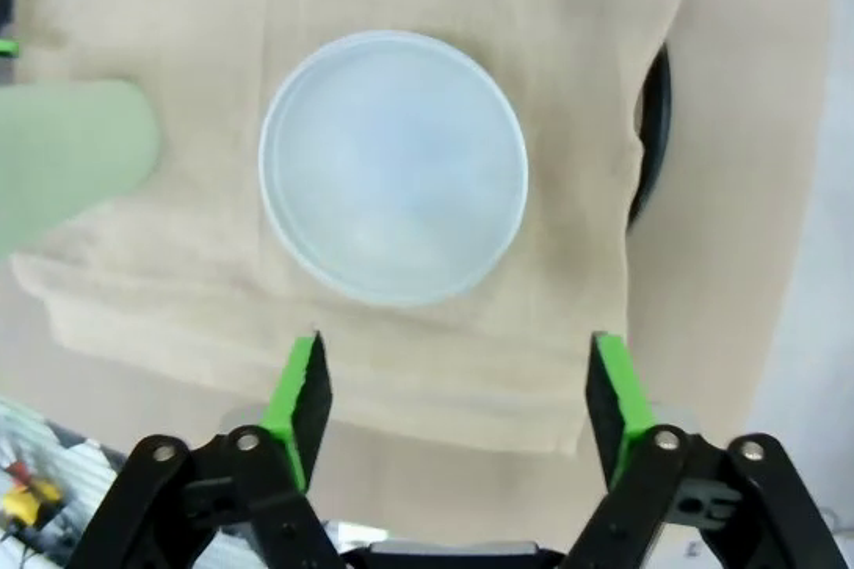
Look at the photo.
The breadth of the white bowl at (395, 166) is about 12.3 cm.
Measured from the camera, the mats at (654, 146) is 23.3 cm away.
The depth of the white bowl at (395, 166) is 26.1 cm.
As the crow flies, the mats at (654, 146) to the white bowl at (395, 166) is 11.6 cm.
